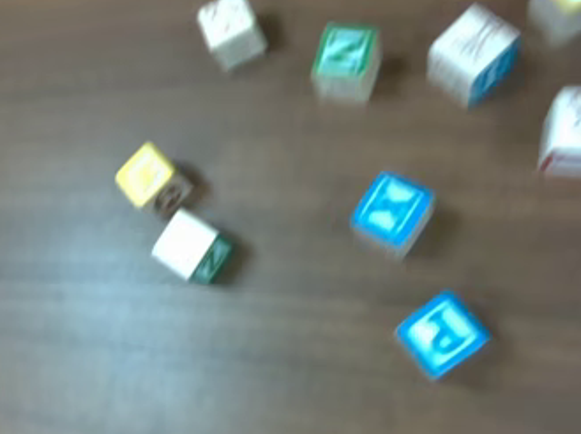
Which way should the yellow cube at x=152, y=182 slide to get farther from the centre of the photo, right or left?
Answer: left
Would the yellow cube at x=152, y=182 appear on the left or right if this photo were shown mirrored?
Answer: right
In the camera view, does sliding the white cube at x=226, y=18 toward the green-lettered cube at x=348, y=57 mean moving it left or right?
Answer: right
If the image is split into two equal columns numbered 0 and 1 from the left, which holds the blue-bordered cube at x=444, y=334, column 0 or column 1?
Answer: column 1
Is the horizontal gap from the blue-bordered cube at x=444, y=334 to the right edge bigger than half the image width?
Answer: no
